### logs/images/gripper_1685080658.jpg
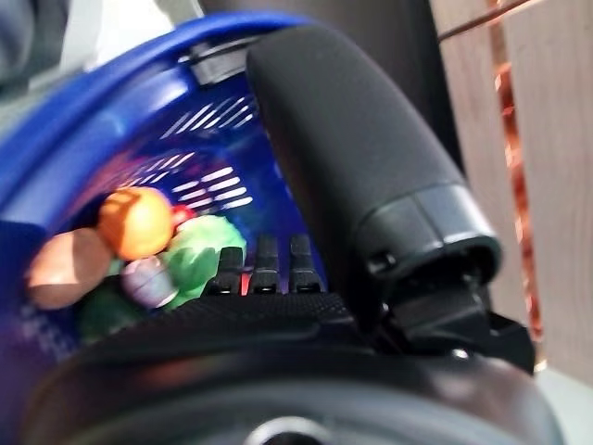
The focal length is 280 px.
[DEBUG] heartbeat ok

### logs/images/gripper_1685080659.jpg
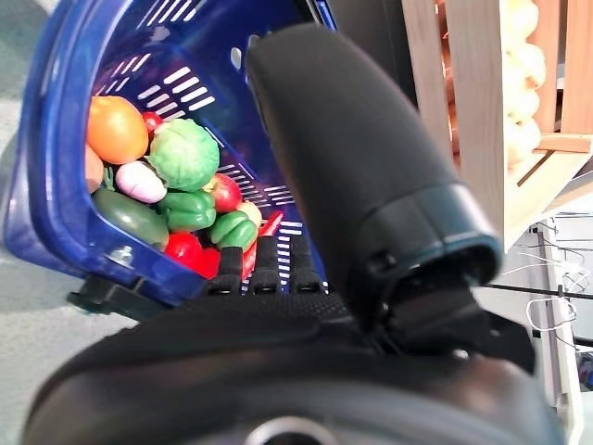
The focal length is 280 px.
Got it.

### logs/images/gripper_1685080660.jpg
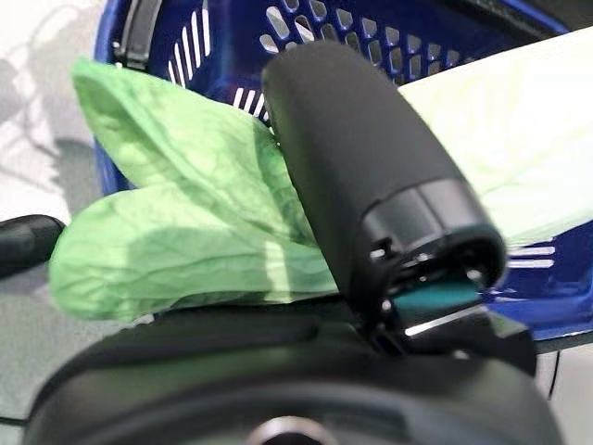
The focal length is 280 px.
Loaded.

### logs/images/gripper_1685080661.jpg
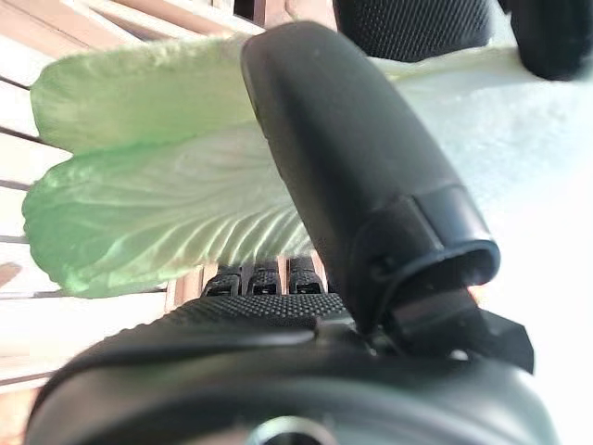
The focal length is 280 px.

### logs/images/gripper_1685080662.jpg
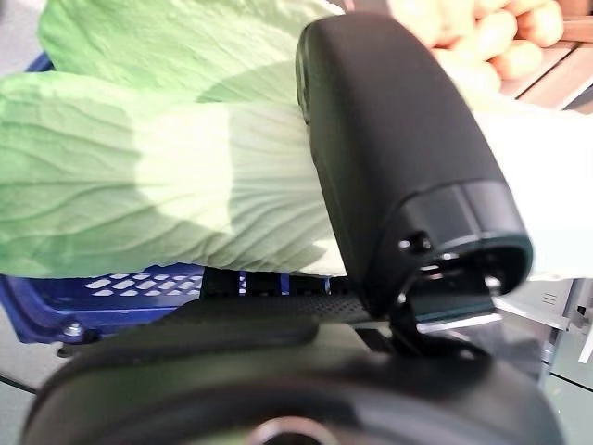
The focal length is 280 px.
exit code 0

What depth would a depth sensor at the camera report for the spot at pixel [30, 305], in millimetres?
224 mm

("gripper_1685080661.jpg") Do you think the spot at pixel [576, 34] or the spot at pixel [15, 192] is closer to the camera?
the spot at pixel [576, 34]

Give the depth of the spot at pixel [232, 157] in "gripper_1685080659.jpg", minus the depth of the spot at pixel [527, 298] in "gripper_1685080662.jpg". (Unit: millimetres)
-675 mm

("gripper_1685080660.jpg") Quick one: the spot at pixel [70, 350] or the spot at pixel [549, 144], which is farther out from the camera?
the spot at pixel [70, 350]

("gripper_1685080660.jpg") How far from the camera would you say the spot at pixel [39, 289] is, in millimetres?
365 mm

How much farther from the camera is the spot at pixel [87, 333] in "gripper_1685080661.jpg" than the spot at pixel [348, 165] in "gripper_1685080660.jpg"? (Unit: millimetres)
350 mm

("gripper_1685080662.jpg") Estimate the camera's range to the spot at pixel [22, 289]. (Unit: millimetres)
220 mm

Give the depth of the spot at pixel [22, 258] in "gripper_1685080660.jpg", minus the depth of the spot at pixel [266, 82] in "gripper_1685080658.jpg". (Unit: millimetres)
261 mm

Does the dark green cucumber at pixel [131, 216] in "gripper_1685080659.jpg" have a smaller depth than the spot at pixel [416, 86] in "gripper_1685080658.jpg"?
no

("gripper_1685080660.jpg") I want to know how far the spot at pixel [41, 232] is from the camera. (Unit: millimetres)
357 mm

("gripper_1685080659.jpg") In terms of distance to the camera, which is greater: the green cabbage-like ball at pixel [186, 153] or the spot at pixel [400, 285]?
the green cabbage-like ball at pixel [186, 153]

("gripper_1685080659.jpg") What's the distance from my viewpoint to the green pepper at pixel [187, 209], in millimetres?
422 mm

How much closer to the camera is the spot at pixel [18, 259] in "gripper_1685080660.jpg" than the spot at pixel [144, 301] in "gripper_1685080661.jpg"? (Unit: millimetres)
135 mm

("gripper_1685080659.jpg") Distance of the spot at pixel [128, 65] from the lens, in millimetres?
331 mm

